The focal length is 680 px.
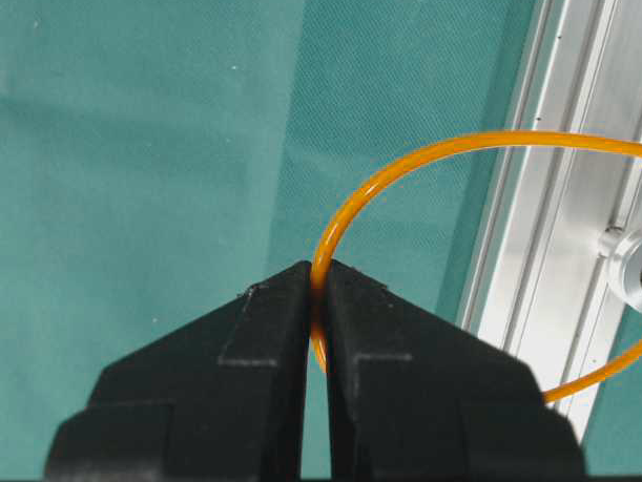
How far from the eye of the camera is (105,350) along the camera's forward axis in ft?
1.038

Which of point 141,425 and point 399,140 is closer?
point 141,425

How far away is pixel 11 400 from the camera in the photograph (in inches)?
12.60

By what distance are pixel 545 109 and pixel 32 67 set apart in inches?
8.28

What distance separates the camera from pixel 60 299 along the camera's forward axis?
0.309 metres

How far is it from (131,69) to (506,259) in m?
0.176

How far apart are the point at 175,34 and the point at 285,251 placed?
0.104 meters

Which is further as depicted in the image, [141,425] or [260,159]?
[260,159]

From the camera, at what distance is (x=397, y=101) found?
0.969 feet

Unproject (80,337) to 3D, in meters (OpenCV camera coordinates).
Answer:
(-0.111, 0.045, 0.314)

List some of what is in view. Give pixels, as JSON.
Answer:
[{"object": "band", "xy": [489, 142]}]

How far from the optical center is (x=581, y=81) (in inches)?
10.63

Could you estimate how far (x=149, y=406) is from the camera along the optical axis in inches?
2.85

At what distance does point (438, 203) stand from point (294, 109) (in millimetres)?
77

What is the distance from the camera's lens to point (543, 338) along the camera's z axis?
0.297 m

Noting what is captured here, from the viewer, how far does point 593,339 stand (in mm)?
299

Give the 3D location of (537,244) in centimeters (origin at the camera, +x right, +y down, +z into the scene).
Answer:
(9.1, 0.1, 28.7)
